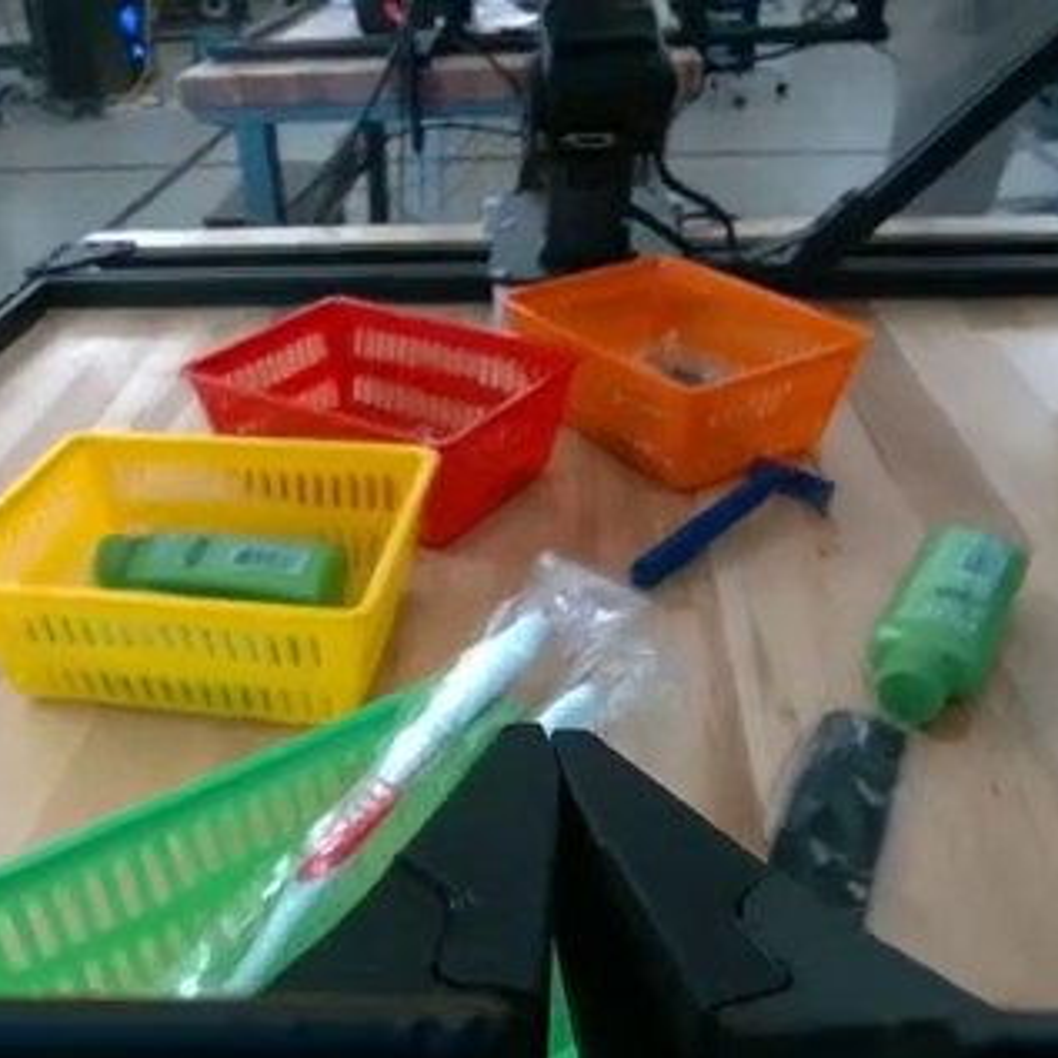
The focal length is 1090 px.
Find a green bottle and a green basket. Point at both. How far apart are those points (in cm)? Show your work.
Green bottle: pixel (949, 615), depth ≈ 36.4 cm
Green basket: pixel (71, 922), depth ≈ 25.8 cm
Gap across the image ≈ 26.9 cm
Depth gap = 36.4 − 25.8 = 10.6 cm
Total distance = √(gap across the image² + depth gap²) = √(26.9² + 10.6²) = 28.9 cm
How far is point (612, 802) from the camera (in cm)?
8.5
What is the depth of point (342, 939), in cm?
6.5
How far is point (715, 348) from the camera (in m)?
0.58
